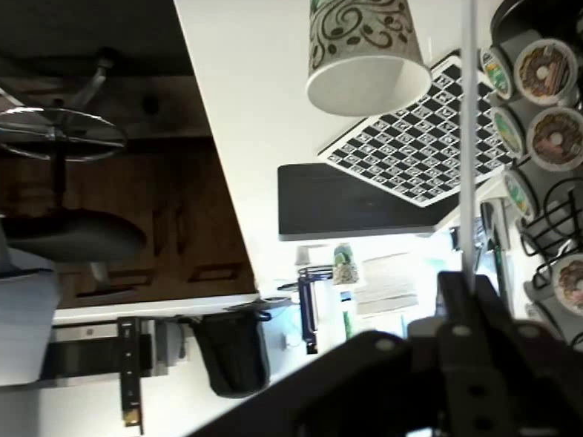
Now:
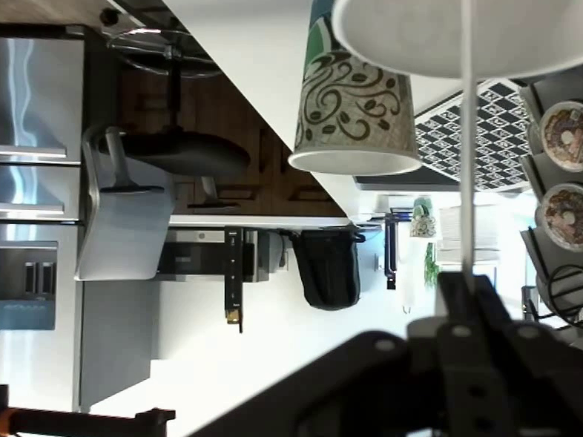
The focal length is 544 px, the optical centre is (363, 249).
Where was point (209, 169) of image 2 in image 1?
[101, 252]
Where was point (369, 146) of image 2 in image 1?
[394, 52]
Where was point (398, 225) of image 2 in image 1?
[314, 285]
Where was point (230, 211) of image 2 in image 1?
[124, 297]
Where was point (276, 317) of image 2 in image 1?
[178, 416]
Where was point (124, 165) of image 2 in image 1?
[4, 249]
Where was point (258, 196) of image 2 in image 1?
[154, 281]
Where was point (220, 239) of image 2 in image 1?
[112, 333]
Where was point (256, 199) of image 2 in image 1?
[152, 284]
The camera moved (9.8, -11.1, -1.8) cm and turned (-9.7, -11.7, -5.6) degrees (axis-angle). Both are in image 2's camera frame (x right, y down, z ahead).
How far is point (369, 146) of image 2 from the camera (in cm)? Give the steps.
Same point in image 1: (394, 52)
Lens distortion: small
With the camera's turn undone = (394, 52) rotated by (9.7, 11.7, 5.6) degrees = (543, -60)
Disparity in y = -60 − 146 = -206 px
Pixels from centre = -60 − 249 = -309 px
Depth = (focal length × move down − pixels from centre × move ahead) ÷ disparity = (544 × (-11.1) − (-309) × (-1.8)) ÷ (-206) = (-6038.4 − 556.2) ÷ (-206) = -6594.6 ÷ (-206) = 32.0 cm
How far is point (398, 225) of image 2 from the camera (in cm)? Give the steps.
Same point in image 1: (314, 285)
Lens distortion: small
With the camera's turn undone = (314, 285) rotated by (9.7, 11.7, 5.6) degrees = (427, 193)
Disparity in y = 193 − 225 = -32 px
Pixels from centre = 193 − 249 = -56 px
Depth = (focal length × move down − pixels from centre × move ahead) ÷ disparity = (544 × (-11.1) − (-56) × (-1.8)) ÷ (-32) = (-6038.4 − 100.8) ÷ (-32) = -6139.2 ÷ (-32) = 191.8 cm
